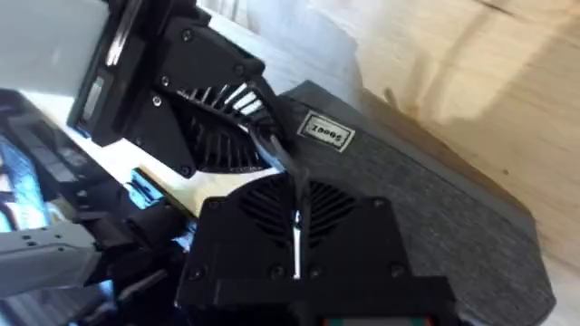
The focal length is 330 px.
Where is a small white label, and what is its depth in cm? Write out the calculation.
Location: (321, 129)
Opposite edges: (303, 122), (350, 141)
Size in the image = √((350 - 303)² + (141 - 122)²) = 51 px
True size ≈ 3.5 cm
Depth = focal length × true size / size in the image = 330 × 3.5 / 51 = 22.6 cm
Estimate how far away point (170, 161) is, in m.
0.22
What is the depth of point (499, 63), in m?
0.23
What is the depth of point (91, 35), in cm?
17.9
